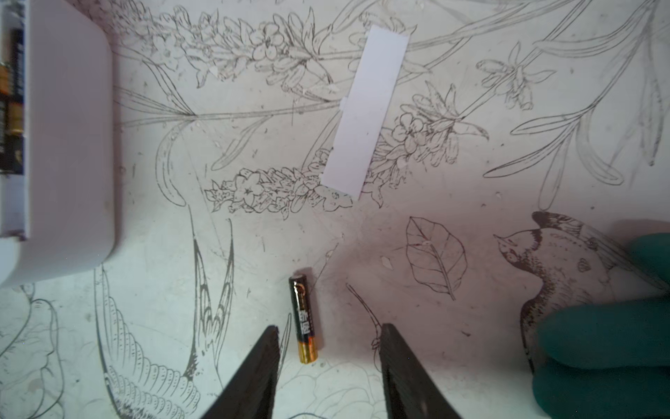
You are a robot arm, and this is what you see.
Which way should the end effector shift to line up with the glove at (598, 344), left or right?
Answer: Right.
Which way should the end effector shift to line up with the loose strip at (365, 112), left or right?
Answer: Right.
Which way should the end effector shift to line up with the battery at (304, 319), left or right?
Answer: Left.
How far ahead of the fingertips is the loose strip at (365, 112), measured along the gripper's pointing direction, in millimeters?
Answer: 86 mm.
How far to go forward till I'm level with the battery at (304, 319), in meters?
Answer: 0.027 m.
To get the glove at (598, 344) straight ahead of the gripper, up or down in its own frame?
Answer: Down.
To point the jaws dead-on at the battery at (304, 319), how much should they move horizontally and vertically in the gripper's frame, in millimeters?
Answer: Left by 14 mm / down by 22 mm.
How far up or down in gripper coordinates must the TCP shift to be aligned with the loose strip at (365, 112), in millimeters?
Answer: Up by 71 mm.
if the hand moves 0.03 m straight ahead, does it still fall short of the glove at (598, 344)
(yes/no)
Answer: No.
